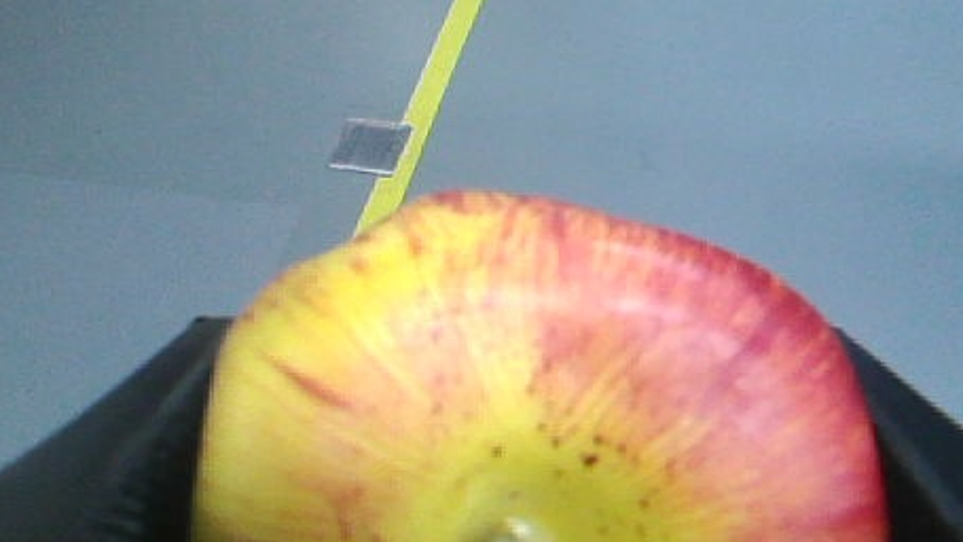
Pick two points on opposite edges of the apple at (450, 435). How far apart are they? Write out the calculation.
Physical span: about 5.9 cm
Edges: (204, 435), (873, 435)
Span in pixels = 873 - 204 = 669 px
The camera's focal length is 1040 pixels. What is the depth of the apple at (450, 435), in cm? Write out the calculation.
Depth = focal length * physical span / span in pixels = 1040 * 5.9 / 669 = 9.2 cm
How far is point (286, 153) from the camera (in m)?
1.743
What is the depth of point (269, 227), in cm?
163.4
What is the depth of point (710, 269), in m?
0.098
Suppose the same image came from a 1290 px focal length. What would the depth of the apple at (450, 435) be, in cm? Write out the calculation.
Depth = focal length * physical span / span in pixels = 1290 * 5.9 / 669 = 11.4 cm
